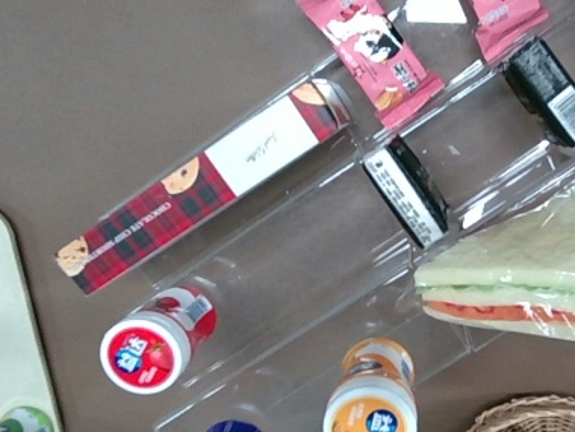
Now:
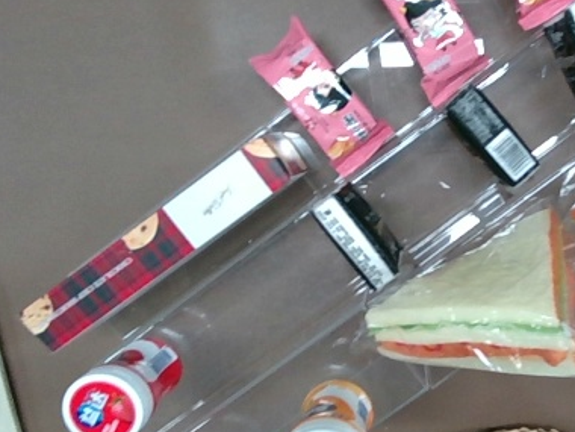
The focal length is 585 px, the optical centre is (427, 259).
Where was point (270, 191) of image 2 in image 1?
[316, 140]
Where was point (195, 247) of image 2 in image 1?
[236, 195]
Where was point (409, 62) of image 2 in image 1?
[459, 13]
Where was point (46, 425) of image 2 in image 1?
[75, 367]
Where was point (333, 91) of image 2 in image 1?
[384, 38]
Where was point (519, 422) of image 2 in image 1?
[549, 389]
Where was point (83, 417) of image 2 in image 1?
[121, 362]
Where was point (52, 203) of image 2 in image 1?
[83, 143]
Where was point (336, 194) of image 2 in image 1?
[387, 146]
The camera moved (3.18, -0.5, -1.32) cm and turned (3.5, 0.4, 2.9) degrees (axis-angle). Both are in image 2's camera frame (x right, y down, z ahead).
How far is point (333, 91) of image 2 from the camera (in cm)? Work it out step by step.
Same point in image 1: (384, 38)
Lens distortion: small
With the camera's turn undone = (384, 38) rotated by (-3.5, -0.4, -2.9) degrees = (371, 80)
Parallax in x = 371 − 333 = 38 px
Pixels from centre = 371 − 427 = -56 px
Depth = (focal length × move right − pixels from centre × move ahead) / parallax = (585 × 3.18 − (-56) × (-1.32)) / 38 = (1860.3 − 73.92) / 38 = 1786.38 / 38 = 47.0 cm
